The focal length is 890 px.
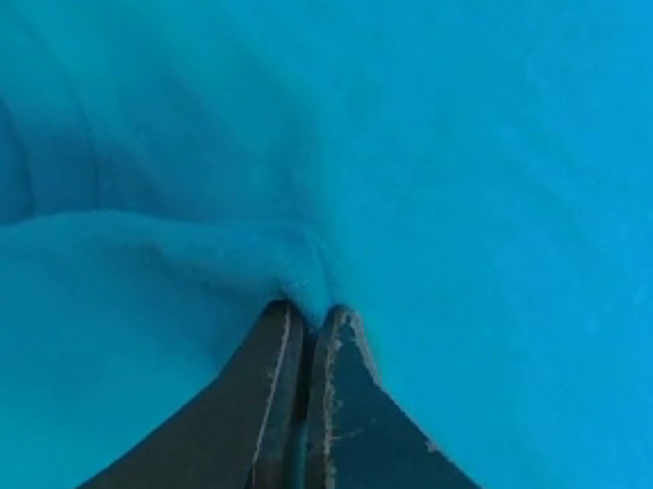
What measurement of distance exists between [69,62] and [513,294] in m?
0.145

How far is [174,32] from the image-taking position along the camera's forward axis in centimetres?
21.9

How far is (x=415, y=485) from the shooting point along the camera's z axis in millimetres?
79

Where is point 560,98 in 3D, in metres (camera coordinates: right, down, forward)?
(0.070, -0.044, 0.261)

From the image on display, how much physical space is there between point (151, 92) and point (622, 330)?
17.0 centimetres

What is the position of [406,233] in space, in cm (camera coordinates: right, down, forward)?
(2.3, -0.4, 25.4)

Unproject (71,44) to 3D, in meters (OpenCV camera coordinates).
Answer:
(-0.061, -0.048, 0.210)

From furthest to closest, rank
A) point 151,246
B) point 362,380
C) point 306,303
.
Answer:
point 151,246, point 306,303, point 362,380

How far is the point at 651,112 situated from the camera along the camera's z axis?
0.272m

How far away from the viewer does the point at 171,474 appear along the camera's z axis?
82 millimetres

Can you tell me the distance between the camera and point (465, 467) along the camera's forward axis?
11.03 inches

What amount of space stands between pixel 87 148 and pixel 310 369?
0.405ft

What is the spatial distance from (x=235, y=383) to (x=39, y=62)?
0.427 ft

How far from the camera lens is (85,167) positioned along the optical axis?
218 mm

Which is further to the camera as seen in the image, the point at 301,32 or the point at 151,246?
the point at 301,32

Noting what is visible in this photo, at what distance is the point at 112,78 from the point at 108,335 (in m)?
0.065

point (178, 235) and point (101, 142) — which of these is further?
point (101, 142)

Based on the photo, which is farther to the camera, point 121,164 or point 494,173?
point 494,173

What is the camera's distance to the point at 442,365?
268 millimetres

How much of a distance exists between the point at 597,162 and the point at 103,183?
14.8 centimetres

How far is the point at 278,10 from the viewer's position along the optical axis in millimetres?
227

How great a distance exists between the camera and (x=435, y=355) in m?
0.267

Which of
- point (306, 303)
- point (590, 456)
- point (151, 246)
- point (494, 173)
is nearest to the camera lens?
point (306, 303)
